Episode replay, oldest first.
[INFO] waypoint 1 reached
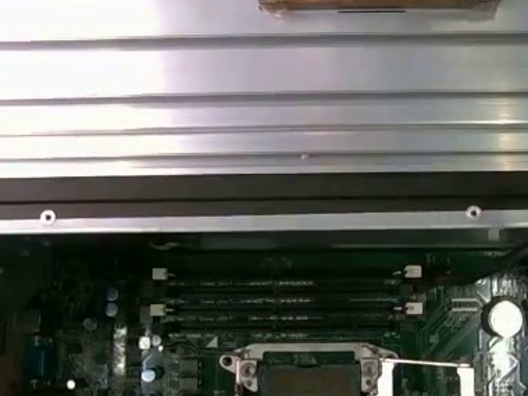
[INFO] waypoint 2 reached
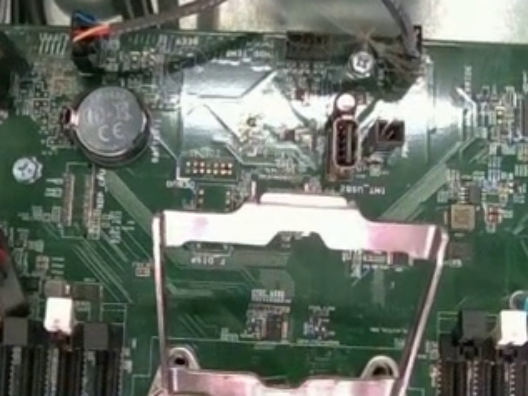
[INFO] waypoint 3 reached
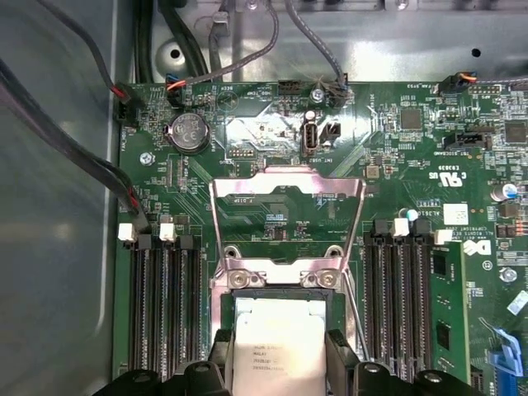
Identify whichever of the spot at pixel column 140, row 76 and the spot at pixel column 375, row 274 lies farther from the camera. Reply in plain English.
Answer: The spot at pixel column 140, row 76 lies farther out.
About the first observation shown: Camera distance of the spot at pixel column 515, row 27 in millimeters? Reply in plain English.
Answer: Close to 360 mm.
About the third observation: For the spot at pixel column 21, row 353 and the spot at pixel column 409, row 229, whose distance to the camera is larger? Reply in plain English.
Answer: The spot at pixel column 409, row 229, I'd say.
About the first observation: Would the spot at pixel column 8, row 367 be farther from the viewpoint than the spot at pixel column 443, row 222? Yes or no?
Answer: Yes.
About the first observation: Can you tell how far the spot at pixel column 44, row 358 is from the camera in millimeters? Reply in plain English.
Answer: 324 mm from the camera.
